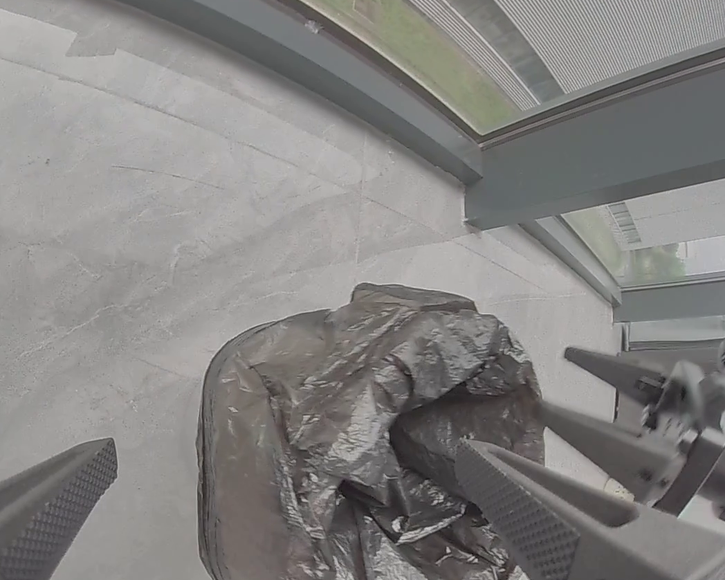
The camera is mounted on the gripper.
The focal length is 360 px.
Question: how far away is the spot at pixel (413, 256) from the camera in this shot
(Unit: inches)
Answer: The depth is 21.3 in.

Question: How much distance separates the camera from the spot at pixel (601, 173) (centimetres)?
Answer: I'd estimate 48.1 cm.

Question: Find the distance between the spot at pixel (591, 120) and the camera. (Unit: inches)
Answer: Somewhere near 19.6 in.

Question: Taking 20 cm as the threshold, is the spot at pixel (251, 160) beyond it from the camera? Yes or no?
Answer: yes

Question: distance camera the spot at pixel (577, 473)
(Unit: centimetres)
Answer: It's about 120.3 cm away.

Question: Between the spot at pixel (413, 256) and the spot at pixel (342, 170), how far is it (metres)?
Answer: That's roughly 0.168 m.

